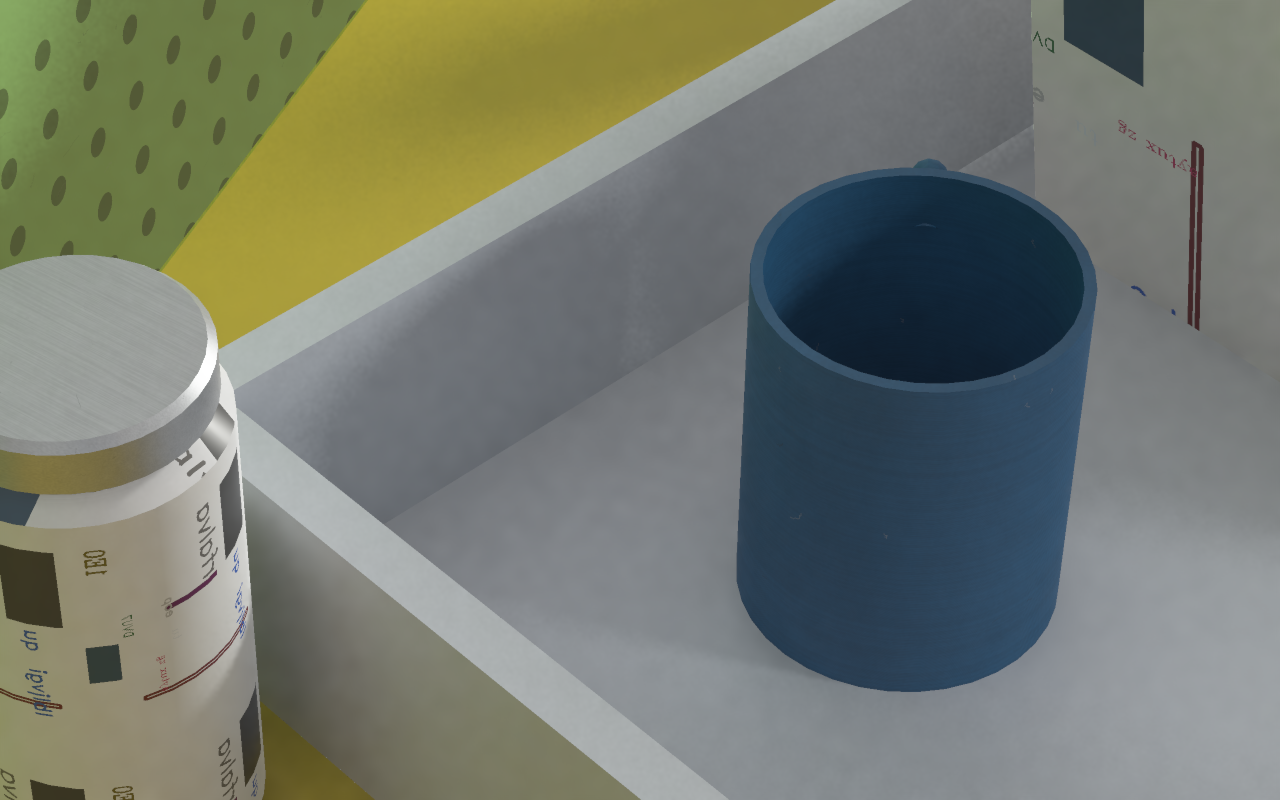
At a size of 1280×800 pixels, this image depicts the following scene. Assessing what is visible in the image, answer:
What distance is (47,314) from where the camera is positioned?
30.32 inches

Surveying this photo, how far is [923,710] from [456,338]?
14.8 cm

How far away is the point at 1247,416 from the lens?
0.960 metres

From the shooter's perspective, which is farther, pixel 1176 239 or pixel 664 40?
pixel 664 40

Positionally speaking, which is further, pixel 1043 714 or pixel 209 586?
pixel 1043 714

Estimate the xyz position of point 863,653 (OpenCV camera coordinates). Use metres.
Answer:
(0.054, 0.061, 0.877)

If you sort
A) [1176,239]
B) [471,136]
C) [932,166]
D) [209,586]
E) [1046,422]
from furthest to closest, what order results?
[471,136], [1176,239], [932,166], [1046,422], [209,586]

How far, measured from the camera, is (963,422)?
2.709 feet

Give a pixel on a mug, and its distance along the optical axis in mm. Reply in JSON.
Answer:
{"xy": [902, 475], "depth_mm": 836}

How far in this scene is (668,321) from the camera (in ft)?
3.180

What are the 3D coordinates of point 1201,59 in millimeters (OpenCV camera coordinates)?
(140, -85, 912)

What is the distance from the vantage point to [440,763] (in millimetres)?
825

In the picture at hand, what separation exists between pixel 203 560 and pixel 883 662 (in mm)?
184

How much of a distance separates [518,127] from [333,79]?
59 mm

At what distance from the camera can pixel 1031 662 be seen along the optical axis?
2.928 ft

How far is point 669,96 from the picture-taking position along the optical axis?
94.0 centimetres

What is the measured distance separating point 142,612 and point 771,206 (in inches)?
10.44

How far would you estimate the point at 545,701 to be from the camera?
2.567ft
